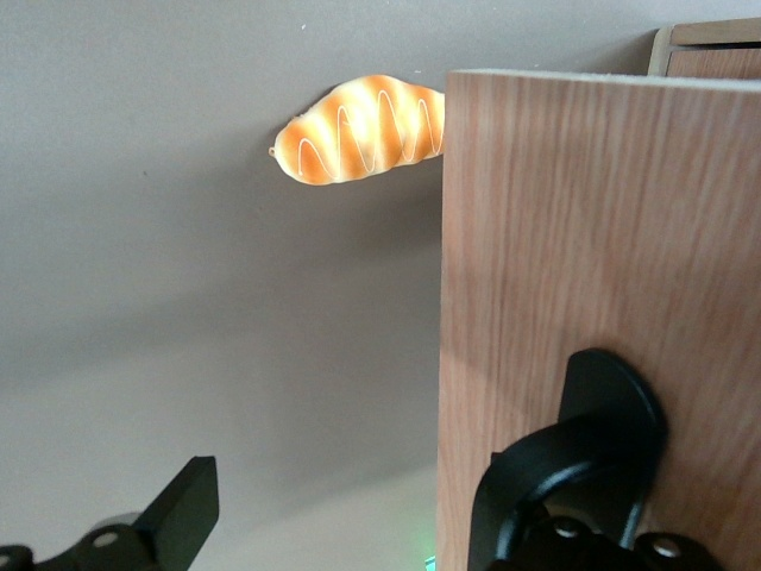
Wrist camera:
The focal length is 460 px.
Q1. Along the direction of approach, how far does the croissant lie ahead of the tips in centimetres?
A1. Approx. 15.1 cm.

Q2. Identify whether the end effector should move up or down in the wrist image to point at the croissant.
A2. Up.

